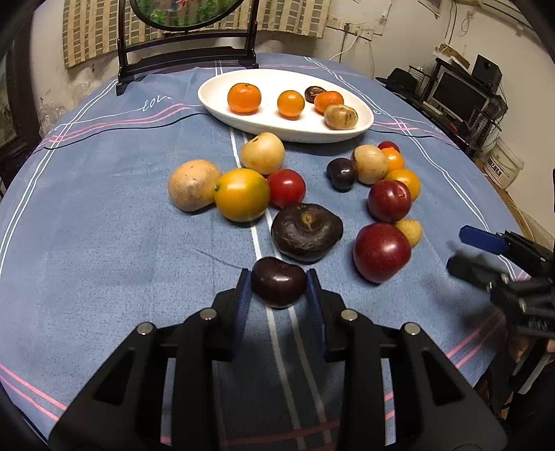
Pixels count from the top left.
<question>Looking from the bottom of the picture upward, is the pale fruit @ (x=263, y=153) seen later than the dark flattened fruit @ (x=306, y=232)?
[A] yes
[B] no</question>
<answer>A</answer>
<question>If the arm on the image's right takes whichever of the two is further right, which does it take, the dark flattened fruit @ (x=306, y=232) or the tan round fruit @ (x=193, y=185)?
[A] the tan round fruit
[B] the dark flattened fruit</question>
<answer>B</answer>
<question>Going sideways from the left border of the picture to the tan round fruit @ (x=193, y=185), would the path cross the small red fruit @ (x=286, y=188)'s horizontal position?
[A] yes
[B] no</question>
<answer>B</answer>
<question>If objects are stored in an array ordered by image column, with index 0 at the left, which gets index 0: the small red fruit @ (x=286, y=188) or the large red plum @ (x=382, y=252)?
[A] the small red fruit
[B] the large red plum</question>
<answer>A</answer>
